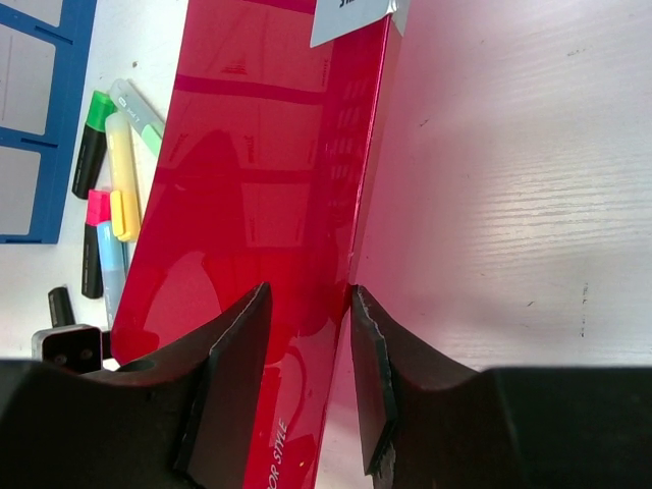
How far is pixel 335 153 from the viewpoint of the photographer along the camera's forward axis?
0.543 ft

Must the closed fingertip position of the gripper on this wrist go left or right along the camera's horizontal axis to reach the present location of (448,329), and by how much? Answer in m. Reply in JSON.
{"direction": "right", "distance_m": 0.073}

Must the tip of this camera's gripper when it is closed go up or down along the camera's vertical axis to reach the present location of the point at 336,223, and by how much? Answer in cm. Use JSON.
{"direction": "up", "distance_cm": 2.7}

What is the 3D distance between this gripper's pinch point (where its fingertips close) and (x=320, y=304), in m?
0.01

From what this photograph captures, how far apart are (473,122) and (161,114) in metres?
0.26

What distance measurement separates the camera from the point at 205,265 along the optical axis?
0.22 m

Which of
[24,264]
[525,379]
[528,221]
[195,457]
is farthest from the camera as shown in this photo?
[24,264]

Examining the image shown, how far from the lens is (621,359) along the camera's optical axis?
178 millimetres

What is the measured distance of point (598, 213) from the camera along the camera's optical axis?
0.597ft

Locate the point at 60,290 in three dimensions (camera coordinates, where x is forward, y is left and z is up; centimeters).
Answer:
(42.3, 28.5, -4.3)

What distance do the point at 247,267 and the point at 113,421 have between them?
0.16 m

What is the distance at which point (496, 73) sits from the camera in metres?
0.20

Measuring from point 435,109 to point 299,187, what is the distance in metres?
0.10

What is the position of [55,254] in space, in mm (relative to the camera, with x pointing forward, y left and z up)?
(443, 304, -4)

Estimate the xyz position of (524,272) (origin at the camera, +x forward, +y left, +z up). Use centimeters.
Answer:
(19.8, -9.9, -1.1)

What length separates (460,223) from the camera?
0.21m

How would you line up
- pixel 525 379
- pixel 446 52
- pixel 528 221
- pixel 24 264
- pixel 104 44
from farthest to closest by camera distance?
pixel 24 264 → pixel 104 44 → pixel 446 52 → pixel 528 221 → pixel 525 379

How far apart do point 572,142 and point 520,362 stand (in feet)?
0.36

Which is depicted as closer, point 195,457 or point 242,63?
point 195,457

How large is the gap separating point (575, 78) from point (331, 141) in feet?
0.40

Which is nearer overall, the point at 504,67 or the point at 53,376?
the point at 53,376

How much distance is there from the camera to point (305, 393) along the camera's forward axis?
0.531ft

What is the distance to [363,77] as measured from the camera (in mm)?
156

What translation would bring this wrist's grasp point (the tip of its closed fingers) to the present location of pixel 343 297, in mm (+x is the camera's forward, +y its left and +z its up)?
(2, -13, -1)

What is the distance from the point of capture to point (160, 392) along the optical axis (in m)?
0.05

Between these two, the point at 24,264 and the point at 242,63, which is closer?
the point at 242,63

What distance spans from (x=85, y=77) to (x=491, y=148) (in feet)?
1.35
